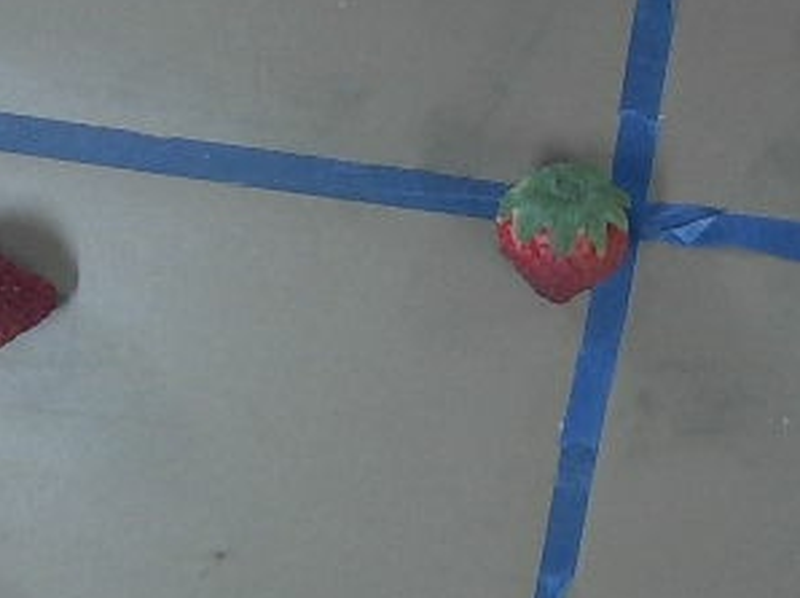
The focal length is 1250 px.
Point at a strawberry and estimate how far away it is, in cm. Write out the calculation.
Position in the image: (565, 213)
Endpoints: (520, 272), (611, 181)
Size in pixels = sqrt((611 - 520)^2 + (272 - 181)^2) = 129 px
Actual size: about 3.0 cm
Depth = focal length * actual size / size in pixels = 1250 * 3.0 / 129 = 29.1 cm
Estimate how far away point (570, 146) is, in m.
0.308
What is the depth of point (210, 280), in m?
0.320
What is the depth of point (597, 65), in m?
0.302
